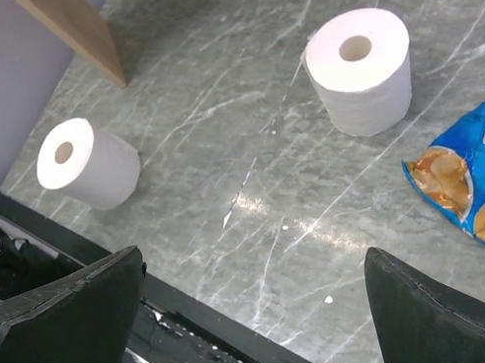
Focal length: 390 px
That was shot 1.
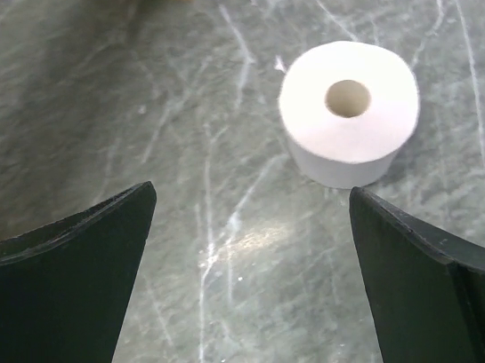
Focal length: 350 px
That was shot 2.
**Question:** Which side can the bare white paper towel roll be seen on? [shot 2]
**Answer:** right

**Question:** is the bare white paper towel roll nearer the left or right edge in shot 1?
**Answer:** right

